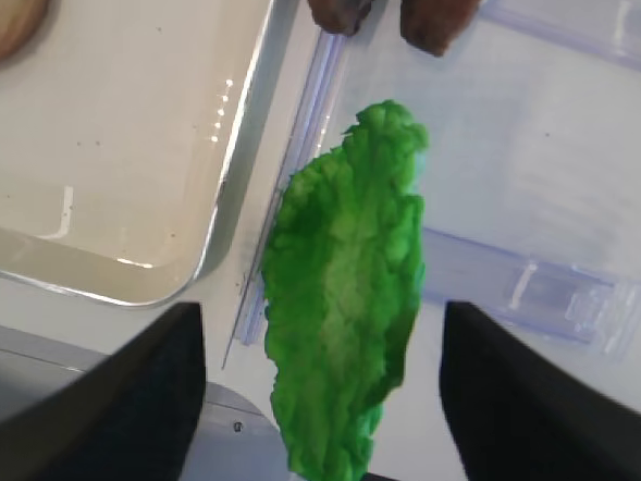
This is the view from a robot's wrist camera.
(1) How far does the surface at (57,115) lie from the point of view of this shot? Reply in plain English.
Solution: That's 22.7 cm.
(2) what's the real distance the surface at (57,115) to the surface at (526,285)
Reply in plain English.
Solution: Around 22.4 cm, point to point.
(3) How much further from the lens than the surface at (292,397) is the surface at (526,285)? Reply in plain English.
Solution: The gap is 7.3 cm.
